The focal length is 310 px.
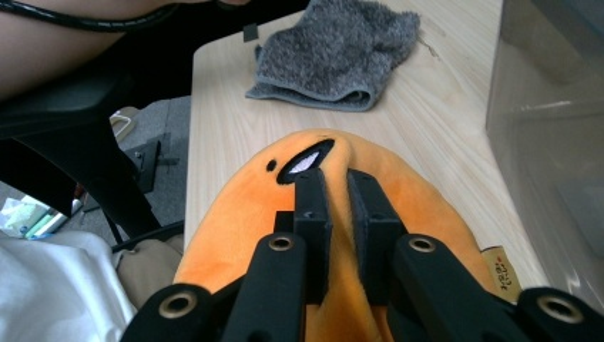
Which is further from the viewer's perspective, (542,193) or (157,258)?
(157,258)

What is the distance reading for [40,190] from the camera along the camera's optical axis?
1.014 m

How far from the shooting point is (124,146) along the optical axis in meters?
1.498

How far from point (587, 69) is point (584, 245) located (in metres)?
0.073

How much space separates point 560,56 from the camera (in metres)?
0.126

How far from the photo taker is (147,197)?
1237mm

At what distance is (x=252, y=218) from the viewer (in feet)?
0.321

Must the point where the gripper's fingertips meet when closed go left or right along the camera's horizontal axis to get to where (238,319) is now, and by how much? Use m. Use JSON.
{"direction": "left", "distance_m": 0.019}

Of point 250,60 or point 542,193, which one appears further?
point 250,60

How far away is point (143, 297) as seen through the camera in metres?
0.296

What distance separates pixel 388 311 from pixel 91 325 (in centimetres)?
29.5

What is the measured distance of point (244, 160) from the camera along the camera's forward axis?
0.278m

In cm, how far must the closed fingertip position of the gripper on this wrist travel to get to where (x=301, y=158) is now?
2.1

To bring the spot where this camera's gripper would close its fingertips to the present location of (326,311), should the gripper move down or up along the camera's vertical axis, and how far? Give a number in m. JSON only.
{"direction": "down", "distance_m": 0.029}

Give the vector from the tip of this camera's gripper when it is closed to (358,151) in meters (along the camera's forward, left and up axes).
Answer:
(0.019, -0.015, 0.015)

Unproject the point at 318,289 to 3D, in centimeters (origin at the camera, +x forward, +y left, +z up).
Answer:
(7.6, -0.4, -2.9)

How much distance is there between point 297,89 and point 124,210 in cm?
34.3

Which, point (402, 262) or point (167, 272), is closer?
point (402, 262)

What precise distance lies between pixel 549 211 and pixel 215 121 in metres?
0.284

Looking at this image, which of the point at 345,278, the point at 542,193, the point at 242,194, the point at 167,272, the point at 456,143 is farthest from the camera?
the point at 167,272

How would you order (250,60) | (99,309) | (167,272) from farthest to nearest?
(250,60), (167,272), (99,309)

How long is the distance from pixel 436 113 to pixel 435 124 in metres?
0.014

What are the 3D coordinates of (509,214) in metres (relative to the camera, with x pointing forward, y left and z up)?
(0.192, -0.129, -0.027)

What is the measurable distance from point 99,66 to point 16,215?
129.6cm

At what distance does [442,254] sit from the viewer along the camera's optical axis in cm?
6.5

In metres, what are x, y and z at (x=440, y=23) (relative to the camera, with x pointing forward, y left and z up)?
(0.343, -0.155, 0.164)

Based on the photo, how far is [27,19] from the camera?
11.67 inches
